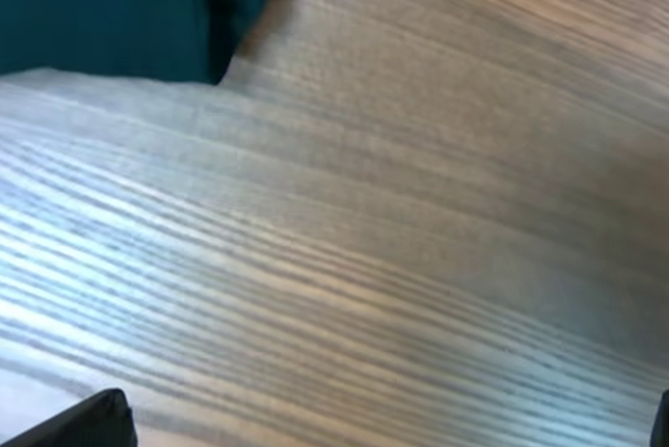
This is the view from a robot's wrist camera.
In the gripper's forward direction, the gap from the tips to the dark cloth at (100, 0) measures 4.8 inches.
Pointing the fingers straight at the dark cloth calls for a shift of 3.9 inches to the left and 2.4 inches up.
